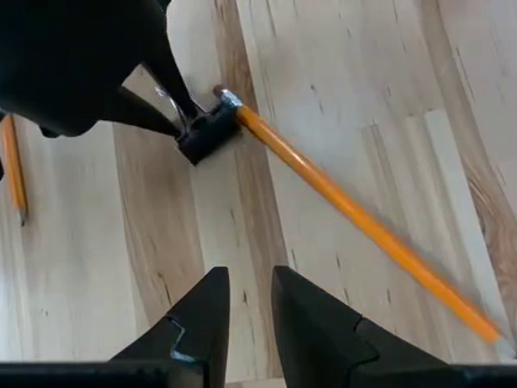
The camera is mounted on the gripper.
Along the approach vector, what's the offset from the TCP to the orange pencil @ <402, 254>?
The orange pencil @ <402, 254> is 6.7 centimeters ahead.
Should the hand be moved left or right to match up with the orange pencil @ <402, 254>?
Right!
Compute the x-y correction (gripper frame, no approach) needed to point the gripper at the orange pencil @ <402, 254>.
Move 7.3 centimeters right and 2.1 centimeters down.
